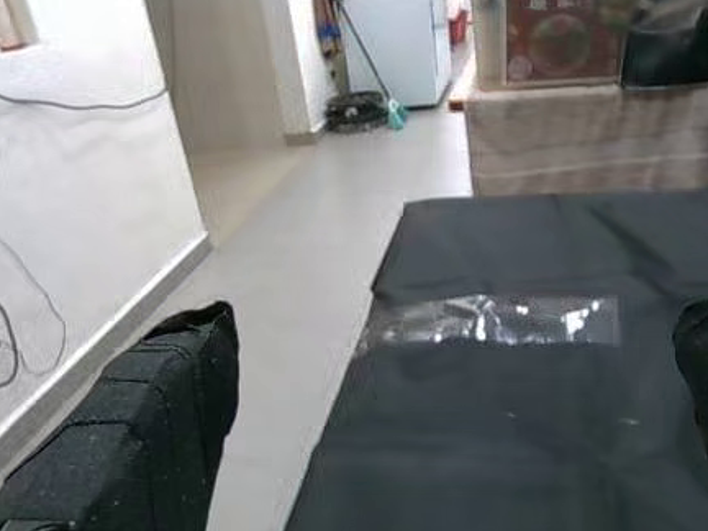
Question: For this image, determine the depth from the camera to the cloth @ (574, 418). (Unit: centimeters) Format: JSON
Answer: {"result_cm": 34.0}

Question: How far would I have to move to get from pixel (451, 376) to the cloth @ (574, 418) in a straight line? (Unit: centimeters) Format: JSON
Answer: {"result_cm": 7.6}

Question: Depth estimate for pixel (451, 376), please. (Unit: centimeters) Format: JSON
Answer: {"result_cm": 38.9}

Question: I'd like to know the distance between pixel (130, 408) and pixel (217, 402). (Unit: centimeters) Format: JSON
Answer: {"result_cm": 2.2}

